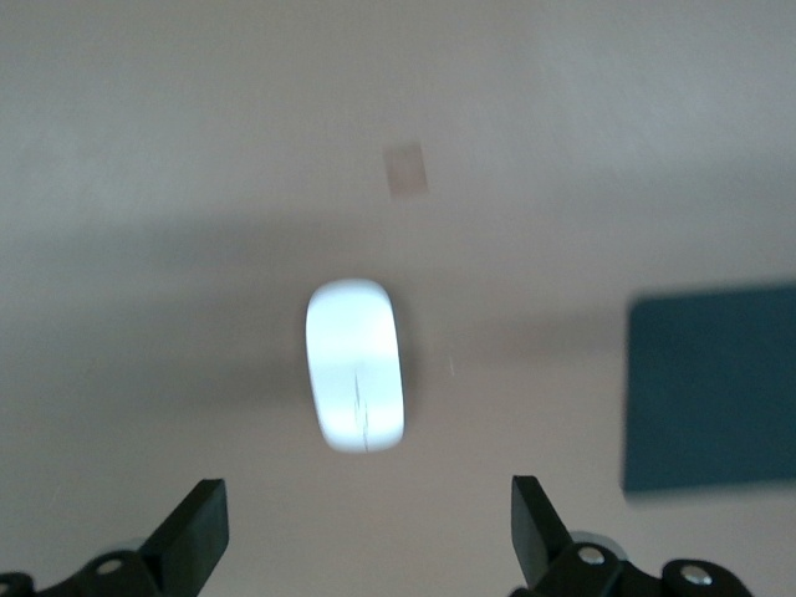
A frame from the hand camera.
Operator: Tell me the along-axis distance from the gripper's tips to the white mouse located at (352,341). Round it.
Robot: 16 centimeters.
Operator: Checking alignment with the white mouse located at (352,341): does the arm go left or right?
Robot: Left.
